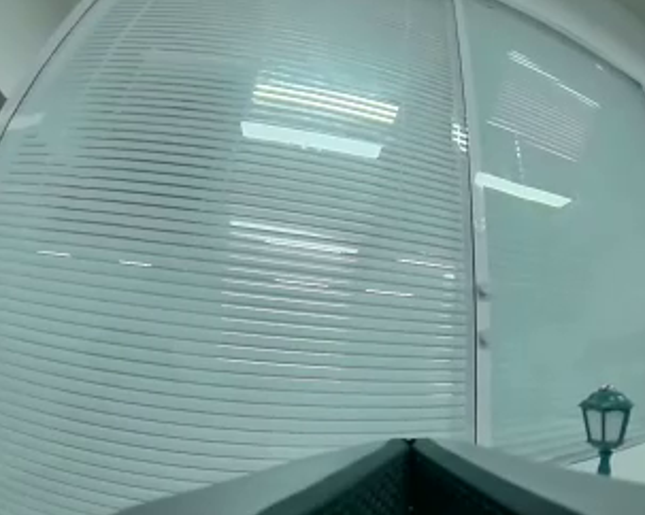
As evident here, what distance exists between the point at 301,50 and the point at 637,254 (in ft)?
3.647

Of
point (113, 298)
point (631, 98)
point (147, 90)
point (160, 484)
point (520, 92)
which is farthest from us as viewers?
point (631, 98)

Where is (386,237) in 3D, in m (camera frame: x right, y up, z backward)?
(0.122, 0.040, -0.610)

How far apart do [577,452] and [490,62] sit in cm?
110.3

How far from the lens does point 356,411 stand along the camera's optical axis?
50.8 cm

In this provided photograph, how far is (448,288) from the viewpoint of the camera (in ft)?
1.937

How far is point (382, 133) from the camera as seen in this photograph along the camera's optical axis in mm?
689

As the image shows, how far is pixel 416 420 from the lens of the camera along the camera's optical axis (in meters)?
0.509

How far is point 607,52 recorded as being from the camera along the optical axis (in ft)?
3.311

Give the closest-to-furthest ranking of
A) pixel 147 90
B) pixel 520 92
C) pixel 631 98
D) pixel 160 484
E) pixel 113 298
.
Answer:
pixel 160 484
pixel 113 298
pixel 147 90
pixel 520 92
pixel 631 98

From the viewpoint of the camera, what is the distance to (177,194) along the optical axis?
601 millimetres

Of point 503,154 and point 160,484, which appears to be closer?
point 160,484

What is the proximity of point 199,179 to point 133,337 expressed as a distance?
304 millimetres

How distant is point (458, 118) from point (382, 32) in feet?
1.147

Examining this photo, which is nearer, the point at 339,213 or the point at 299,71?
the point at 339,213

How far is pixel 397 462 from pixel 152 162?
68.8 centimetres

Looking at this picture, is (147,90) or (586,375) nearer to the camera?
(586,375)

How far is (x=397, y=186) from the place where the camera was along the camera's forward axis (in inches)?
25.54

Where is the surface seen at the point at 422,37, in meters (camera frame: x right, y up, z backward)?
(0.269, 0.666, -0.828)

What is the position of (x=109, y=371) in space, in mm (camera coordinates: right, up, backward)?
(-358, -180, -490)

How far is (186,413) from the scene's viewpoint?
0.484 meters

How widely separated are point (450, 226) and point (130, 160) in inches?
26.06

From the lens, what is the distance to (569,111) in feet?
2.656
